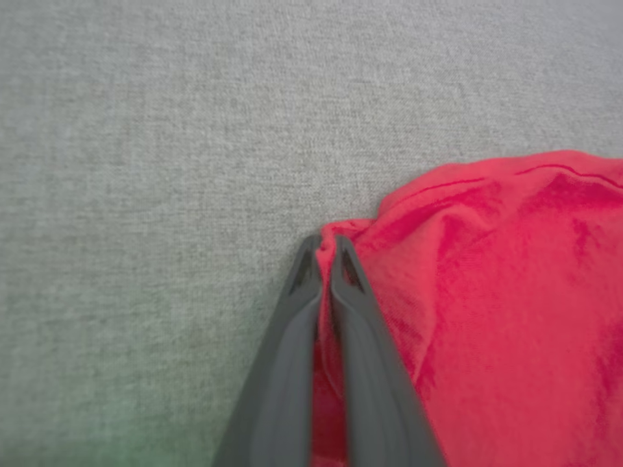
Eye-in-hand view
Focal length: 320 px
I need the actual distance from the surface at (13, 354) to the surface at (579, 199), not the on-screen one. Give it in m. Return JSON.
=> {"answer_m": 0.20}
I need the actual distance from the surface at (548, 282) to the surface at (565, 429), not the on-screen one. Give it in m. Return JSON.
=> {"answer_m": 0.05}
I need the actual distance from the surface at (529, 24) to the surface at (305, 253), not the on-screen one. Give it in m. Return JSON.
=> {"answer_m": 0.19}
